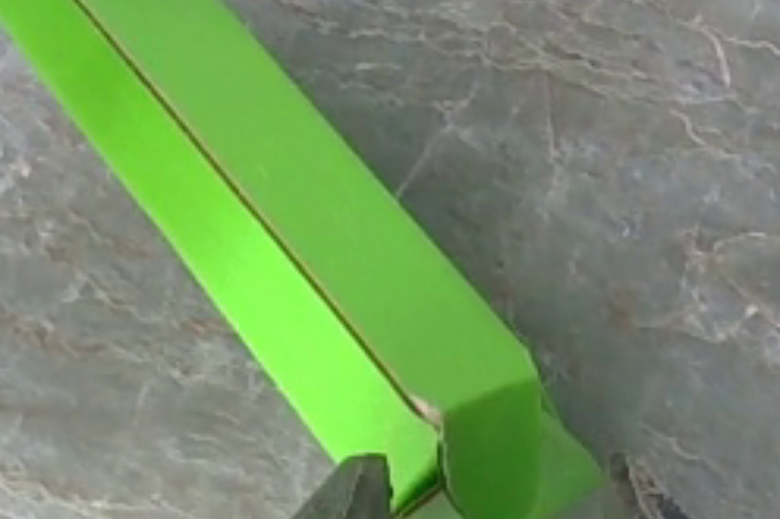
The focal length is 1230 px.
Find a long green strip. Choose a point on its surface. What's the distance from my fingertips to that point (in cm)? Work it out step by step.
Where the fingertips would meet: pixel (491, 489), depth ≈ 14.9 cm
Long green strip: pixel (394, 360), depth ≈ 15.2 cm
Forward = object depth - fingertip depth = 15.2 - 14.9 = 0.3 cm
Right of the fingertips ≈ -1.2 cm
Down from the fingertips ≈ -1.6 cm
Straight-line distance = √(forward² + right² + down²) = √(0.3² + (-1.2)² + (-1.6)²) = 2.0 cm
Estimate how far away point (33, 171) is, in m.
0.274
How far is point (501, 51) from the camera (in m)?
0.263
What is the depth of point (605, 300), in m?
0.247
